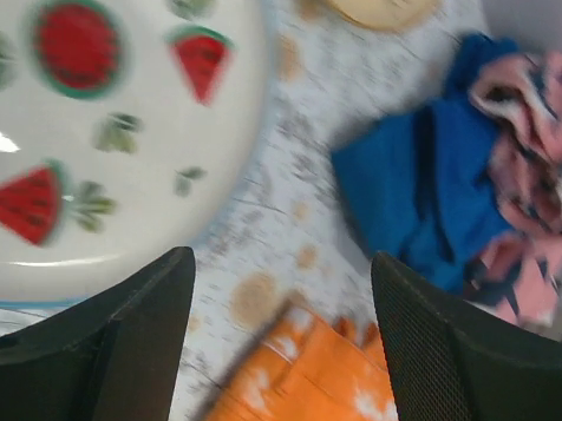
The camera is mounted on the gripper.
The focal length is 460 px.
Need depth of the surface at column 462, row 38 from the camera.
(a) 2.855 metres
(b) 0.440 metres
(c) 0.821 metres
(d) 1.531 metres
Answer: b
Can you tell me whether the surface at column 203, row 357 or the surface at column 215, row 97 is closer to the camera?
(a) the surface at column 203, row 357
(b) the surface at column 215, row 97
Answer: b
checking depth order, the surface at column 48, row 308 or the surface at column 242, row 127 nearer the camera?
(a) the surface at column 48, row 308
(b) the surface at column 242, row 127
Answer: a
